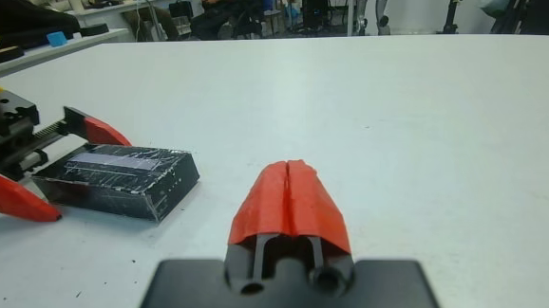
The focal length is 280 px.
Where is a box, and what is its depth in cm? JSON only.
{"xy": [131, 181], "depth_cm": 19.6}
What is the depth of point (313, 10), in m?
2.760
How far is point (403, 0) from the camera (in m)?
2.585
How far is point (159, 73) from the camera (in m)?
0.500
